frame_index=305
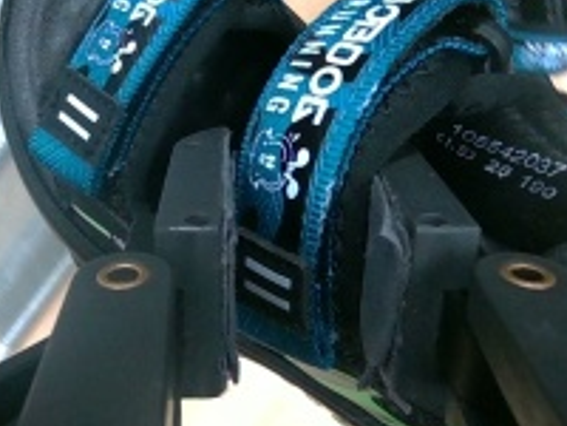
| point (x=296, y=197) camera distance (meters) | 0.098 |
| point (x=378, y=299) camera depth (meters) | 0.095 |
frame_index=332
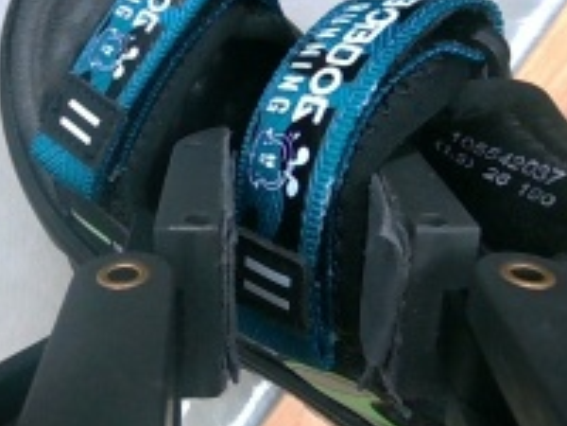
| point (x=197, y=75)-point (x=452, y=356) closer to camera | point (x=452, y=356) |
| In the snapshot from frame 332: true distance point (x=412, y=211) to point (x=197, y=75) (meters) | 0.063 |
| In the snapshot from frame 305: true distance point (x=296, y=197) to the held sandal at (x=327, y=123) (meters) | 0.013 |
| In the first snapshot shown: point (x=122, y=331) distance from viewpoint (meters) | 0.068 |
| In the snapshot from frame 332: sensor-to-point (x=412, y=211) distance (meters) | 0.088 |
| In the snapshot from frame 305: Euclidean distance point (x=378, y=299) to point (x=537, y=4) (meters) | 0.335 |
